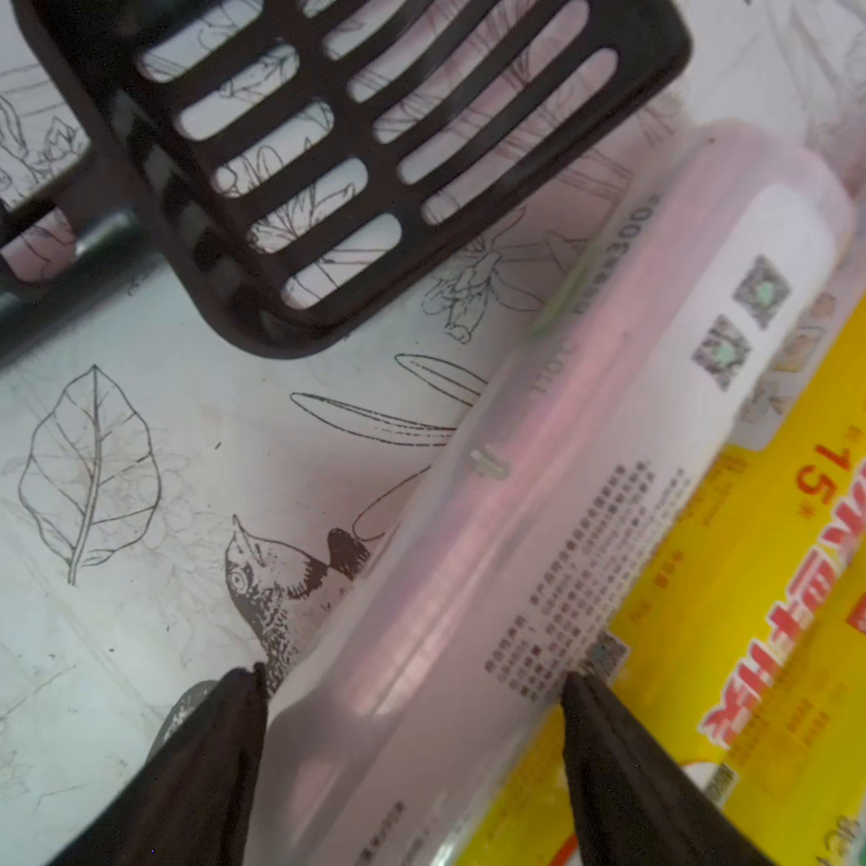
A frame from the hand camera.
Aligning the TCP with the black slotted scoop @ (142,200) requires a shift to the left.
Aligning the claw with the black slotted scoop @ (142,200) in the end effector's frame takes 5.6 centimetres to the left and 8.2 centimetres up.
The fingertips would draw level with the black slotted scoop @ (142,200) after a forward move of 4.6 centimetres.
